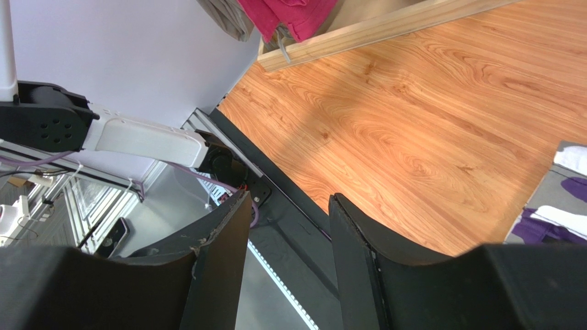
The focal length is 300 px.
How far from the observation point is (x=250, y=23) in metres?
0.637

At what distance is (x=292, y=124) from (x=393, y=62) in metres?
0.247

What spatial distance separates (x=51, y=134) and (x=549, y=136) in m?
0.674

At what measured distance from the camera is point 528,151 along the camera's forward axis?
0.428 meters

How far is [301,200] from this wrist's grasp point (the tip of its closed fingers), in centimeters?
44.7

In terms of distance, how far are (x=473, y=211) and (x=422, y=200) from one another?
72 mm

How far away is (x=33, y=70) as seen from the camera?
608mm

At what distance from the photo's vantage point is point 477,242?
1.380ft

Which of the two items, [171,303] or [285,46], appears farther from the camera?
[285,46]

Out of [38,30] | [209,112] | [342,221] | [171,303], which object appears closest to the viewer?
[171,303]

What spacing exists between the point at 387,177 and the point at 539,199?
227 millimetres

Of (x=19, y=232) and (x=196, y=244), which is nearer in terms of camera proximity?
(x=196, y=244)

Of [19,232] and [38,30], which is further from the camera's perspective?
[19,232]

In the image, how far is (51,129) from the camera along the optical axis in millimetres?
363

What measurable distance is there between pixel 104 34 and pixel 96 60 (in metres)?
0.061

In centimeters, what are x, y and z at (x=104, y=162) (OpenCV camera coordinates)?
(-49.7, -0.3, 78.9)

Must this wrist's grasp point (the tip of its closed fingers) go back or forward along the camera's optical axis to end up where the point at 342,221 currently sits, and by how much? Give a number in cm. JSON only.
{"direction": "back", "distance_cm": 4.5}

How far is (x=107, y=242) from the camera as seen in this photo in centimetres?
84.2

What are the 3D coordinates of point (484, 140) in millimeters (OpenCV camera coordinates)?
(308, -37, 463)

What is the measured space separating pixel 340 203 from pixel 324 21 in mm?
713

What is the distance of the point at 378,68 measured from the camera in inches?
23.95

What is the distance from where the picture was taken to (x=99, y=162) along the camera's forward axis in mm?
776

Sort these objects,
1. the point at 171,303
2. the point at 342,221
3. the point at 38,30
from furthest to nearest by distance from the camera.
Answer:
the point at 38,30, the point at 342,221, the point at 171,303

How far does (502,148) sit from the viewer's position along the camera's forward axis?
446 millimetres

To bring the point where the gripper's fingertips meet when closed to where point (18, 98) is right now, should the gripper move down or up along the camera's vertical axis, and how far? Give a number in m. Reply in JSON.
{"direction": "up", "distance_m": 0.093}

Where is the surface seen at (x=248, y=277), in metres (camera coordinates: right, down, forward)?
(-0.081, 0.225, 0.584)

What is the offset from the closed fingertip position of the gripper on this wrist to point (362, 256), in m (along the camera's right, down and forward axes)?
(0.019, 0.007, -0.074)
